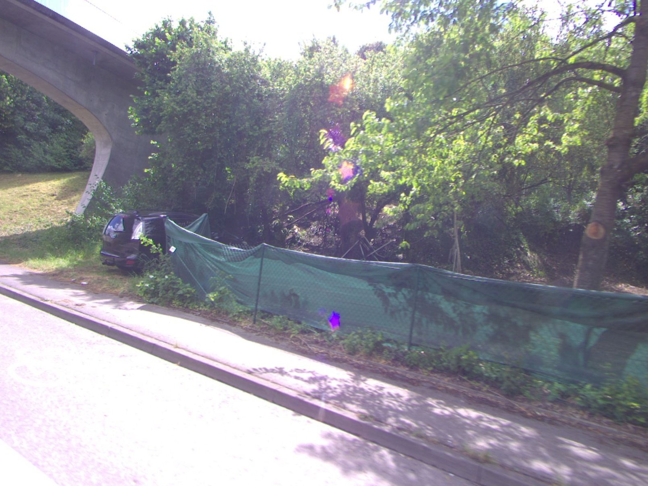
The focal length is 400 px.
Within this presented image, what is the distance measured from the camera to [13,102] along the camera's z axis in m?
25.5

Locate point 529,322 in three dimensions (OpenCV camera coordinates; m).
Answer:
(2.46, 0.92, 4.76)

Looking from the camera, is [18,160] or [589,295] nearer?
[589,295]

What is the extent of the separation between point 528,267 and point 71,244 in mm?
16607

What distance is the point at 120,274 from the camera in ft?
33.4

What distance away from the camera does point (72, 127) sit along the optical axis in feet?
91.5

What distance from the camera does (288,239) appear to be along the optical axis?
16.4 m

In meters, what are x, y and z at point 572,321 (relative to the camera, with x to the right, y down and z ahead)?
(2.80, 0.86, 4.48)

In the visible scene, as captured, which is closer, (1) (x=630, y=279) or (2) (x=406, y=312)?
(2) (x=406, y=312)

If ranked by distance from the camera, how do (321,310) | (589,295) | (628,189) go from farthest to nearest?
(321,310)
(628,189)
(589,295)

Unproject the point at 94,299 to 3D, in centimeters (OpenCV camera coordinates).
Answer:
(-435, 104, 756)

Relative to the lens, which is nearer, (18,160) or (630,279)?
(630,279)

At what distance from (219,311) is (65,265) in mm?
6746

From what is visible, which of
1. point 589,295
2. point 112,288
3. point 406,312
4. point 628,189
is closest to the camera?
point 589,295

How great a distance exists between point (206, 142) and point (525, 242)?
13.5 m

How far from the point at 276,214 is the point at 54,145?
62.2 ft

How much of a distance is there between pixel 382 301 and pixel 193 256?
4.01 meters

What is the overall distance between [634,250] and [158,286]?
754 inches

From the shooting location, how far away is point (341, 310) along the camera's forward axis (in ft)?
20.6

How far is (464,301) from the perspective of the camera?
5.04 m

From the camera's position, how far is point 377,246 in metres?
17.0

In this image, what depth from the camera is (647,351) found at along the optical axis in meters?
4.10

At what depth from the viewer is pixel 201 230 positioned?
10.1 m
